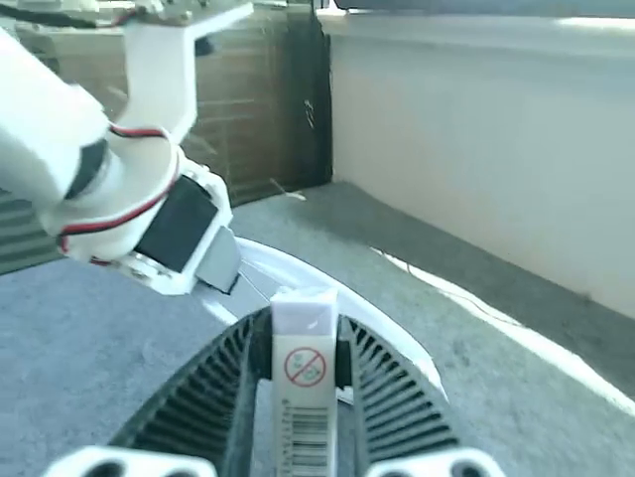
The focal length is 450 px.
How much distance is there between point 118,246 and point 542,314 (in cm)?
40.1

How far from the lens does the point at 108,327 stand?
1.452ft

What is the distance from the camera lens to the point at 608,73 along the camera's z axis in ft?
1.26

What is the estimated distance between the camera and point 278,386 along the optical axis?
0.12 meters

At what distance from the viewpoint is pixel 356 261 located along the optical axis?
0.54 metres

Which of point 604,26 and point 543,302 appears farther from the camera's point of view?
point 543,302

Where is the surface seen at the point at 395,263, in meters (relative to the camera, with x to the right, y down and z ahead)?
(0.079, 0.030, 0.535)

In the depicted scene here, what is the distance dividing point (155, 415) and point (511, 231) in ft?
1.66

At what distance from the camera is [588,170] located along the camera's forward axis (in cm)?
43.1

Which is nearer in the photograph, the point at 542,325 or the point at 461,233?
the point at 542,325

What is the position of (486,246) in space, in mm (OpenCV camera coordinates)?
(198, 10, 562)

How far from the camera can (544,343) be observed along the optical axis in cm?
41.6

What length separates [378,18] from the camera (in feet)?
1.79

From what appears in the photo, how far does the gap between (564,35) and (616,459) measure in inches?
13.34

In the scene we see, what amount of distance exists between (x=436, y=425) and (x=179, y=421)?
0.05 metres

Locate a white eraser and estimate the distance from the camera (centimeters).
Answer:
(301, 397), 11.7 centimeters

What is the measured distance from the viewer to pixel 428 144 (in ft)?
1.92

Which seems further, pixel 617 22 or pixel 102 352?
pixel 102 352
